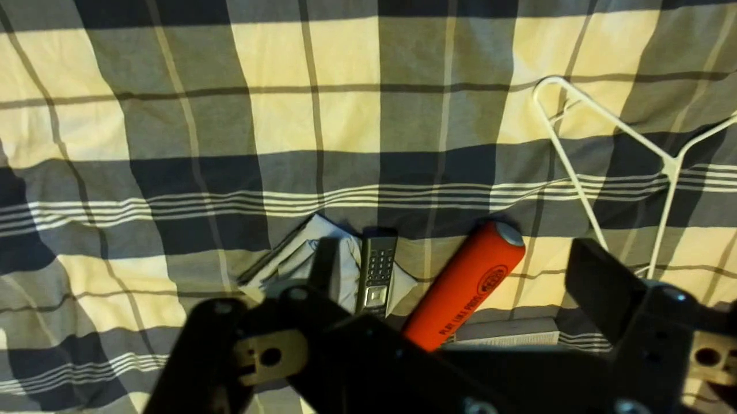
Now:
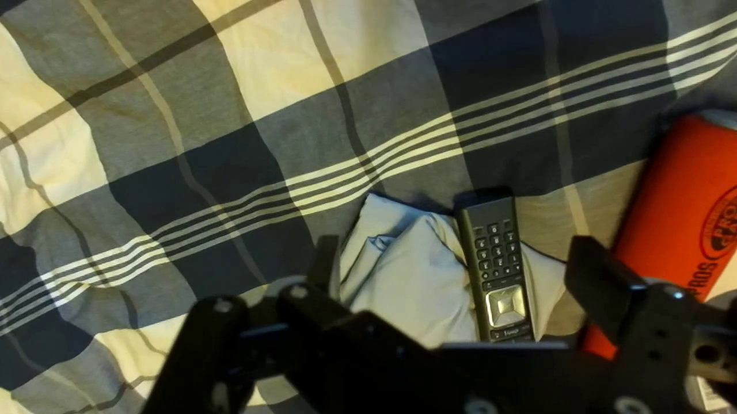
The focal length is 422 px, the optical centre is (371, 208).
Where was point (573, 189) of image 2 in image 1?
[429, 241]
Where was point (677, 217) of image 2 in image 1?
[471, 271]
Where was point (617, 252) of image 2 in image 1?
[439, 279]
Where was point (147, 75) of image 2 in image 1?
[187, 99]
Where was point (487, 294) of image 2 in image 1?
[367, 288]
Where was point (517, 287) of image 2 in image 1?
[384, 287]
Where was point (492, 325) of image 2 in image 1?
[364, 305]
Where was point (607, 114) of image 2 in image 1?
[456, 210]
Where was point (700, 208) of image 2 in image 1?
[481, 270]
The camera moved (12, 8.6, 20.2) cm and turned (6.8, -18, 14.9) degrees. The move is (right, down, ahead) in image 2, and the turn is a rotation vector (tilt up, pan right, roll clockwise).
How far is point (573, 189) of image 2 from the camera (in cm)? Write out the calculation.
Same point in image 1: (429, 241)
Lens distortion: small
Without the rotation = (429, 241) rotated by (-6.8, 18, -14.9) degrees = (591, 261)
Disparity in y = 261 − 189 = 72 px
Pixels from centre = 261 − 208 = 53 px
Depth = (focal length × move down − pixels from centre × move ahead) / disparity = (422 × 8.6 − 53 × 20.2) / 72 = (3629.2 − 1070.6) / 72 = 2558.6 / 72 = 35.5 cm
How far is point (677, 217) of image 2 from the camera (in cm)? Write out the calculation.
Same point in image 1: (471, 271)
Lens distortion: small
Without the rotation = (471, 271) rotated by (-6.8, 18, -14.9) degrees = (654, 284)
Disparity in y = 284 − 217 = 67 px
Pixels from centre = 284 − 208 = 76 px
Depth = (focal length × move down − pixels from centre × move ahead) / disparity = (422 × 8.6 − 76 × 20.2) / 67 = (3629.2 − 1535.2) / 67 = 2094 / 67 = 31.3 cm
